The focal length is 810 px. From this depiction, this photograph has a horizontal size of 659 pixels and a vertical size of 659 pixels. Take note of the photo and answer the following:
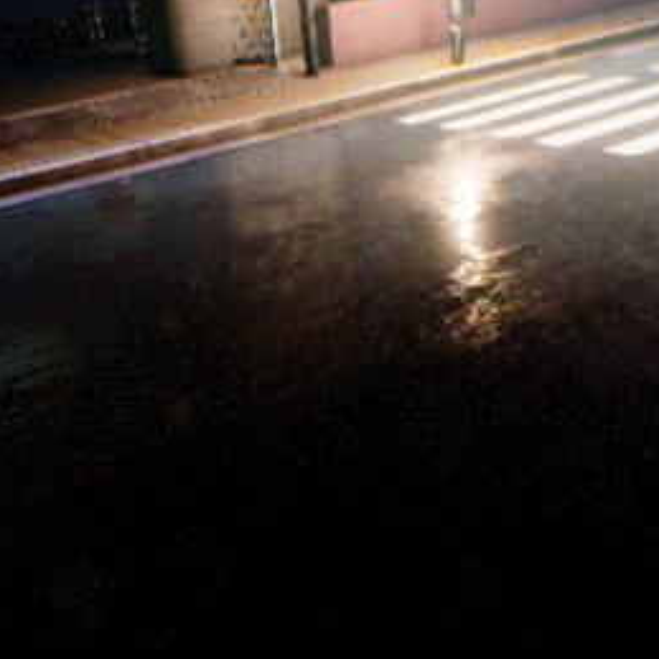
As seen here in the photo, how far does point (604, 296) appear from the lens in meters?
5.05

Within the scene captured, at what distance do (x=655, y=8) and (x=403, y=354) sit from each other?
14.6m

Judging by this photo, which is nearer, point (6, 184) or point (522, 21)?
point (6, 184)

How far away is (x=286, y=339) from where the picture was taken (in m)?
4.85

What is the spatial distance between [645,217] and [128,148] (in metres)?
5.80

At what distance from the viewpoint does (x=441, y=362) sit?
14.6 feet

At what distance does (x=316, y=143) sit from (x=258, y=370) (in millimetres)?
5616

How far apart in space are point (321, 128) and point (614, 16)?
336 inches

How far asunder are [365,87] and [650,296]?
7478mm

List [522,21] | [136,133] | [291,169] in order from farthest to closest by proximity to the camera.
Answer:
[522,21] → [136,133] → [291,169]

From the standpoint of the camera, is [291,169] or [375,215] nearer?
[375,215]

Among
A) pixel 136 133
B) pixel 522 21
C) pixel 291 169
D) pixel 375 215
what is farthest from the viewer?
pixel 522 21

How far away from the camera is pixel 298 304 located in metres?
5.32

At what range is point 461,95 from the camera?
37.5 feet

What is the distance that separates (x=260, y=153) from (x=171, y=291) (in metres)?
4.10

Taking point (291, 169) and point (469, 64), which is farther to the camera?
point (469, 64)

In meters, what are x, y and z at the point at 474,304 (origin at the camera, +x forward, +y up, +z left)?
(5.10, 0.17, -0.85)

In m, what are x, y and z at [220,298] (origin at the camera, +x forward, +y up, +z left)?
(5.51, 0.22, 0.77)

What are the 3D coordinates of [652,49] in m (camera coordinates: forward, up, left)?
(13.24, 4.40, -4.95)

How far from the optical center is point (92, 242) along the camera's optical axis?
6900 mm

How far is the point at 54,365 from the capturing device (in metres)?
4.78

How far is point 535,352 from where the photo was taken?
448 centimetres

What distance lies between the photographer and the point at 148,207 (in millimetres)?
7770
